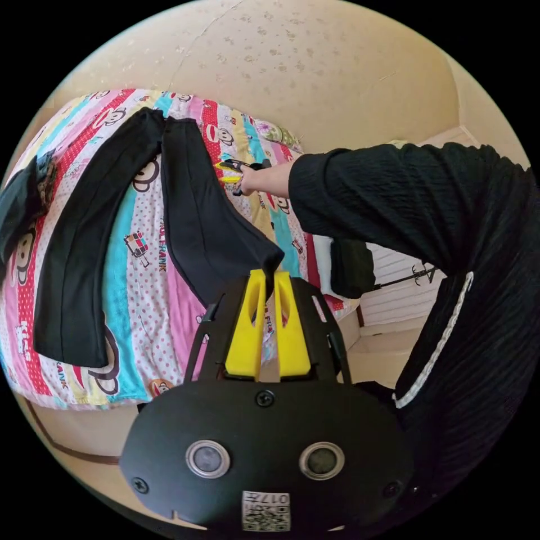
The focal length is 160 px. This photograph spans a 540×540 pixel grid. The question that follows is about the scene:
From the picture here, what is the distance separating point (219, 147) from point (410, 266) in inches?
81.85

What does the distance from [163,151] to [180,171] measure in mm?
111

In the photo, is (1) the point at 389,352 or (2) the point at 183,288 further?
(1) the point at 389,352

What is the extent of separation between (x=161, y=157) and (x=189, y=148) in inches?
4.96

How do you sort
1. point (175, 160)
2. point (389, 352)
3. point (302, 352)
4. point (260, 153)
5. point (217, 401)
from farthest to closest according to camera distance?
point (389, 352)
point (260, 153)
point (175, 160)
point (302, 352)
point (217, 401)

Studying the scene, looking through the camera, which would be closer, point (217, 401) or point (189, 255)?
point (217, 401)

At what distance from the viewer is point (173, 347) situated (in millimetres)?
280

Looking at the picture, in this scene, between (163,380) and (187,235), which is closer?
(163,380)

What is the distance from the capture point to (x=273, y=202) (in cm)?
66.4

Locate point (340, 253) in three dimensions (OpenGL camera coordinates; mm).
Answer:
(261, 84, -576)

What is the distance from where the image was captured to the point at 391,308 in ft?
5.683

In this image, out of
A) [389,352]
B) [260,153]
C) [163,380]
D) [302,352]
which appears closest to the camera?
[302,352]

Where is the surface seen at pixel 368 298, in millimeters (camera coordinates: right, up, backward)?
(1365, -323, -2024)

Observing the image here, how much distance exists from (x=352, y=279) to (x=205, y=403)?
0.592 meters

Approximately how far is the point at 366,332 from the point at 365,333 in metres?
0.012

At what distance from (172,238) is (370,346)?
2.133m

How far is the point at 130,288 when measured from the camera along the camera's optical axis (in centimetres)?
26.1

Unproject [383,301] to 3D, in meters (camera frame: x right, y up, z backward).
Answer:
(1.492, -0.342, -1.825)

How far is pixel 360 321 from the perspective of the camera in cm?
218.8

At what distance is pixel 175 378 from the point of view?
249mm

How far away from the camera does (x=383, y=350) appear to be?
1311 mm

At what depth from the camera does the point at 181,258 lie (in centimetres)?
34.9

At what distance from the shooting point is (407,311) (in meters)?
1.548
